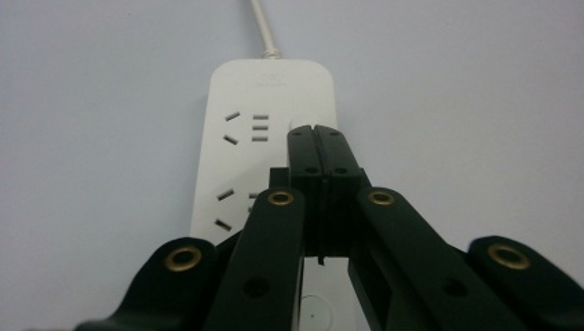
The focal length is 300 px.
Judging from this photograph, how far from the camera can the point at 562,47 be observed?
0.731ft

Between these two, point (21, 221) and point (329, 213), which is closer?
point (329, 213)

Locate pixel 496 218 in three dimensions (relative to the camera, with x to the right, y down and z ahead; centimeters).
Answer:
(11.4, 3.0, 16.6)

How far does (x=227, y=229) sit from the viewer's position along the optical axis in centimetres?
13.2

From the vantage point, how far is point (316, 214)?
0.082 m

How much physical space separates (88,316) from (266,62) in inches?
6.21

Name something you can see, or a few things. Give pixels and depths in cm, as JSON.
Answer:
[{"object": "strip", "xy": [241, 159], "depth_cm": 14.7}]

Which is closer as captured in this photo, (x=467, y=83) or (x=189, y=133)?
(x=189, y=133)

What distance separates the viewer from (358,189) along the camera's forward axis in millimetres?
80

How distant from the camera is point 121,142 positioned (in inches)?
7.17

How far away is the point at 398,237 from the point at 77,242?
0.166m

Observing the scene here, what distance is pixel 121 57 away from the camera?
21.4 centimetres

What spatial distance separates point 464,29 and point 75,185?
289 millimetres

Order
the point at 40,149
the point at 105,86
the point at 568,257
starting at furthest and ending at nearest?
the point at 105,86 > the point at 40,149 > the point at 568,257

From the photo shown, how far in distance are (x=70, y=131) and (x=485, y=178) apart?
255 mm

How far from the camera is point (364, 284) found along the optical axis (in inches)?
2.85

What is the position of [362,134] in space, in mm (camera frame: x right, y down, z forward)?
(45, -20, 189)

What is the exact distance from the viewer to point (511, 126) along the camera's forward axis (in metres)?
0.193
